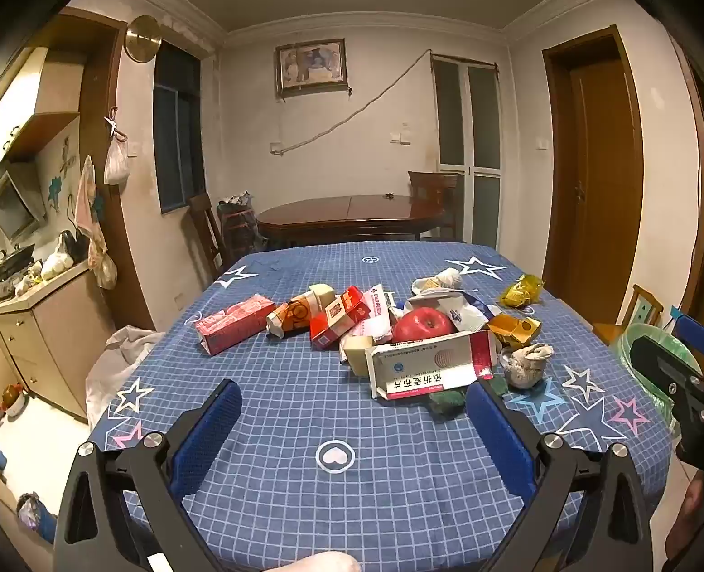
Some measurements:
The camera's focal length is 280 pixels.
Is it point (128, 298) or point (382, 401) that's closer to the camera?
Point (382, 401) is nearer the lens.

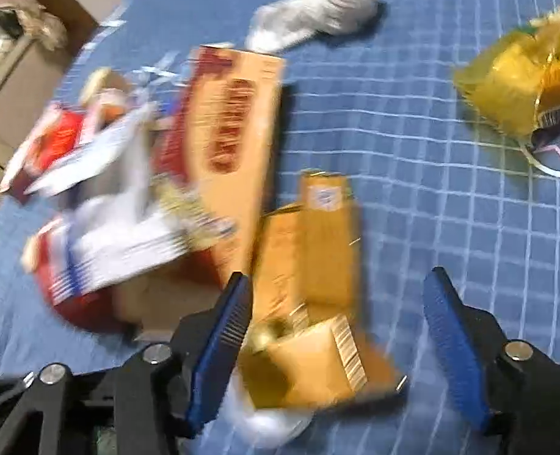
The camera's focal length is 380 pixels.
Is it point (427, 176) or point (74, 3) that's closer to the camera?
Point (427, 176) is nearer the lens.

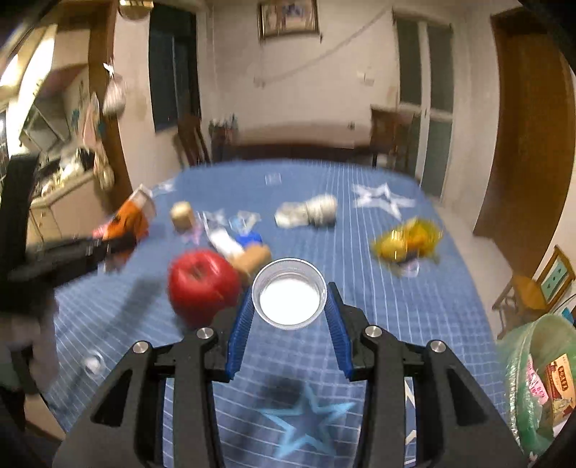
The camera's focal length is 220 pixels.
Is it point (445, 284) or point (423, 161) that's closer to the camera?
Point (445, 284) is nearer the lens.

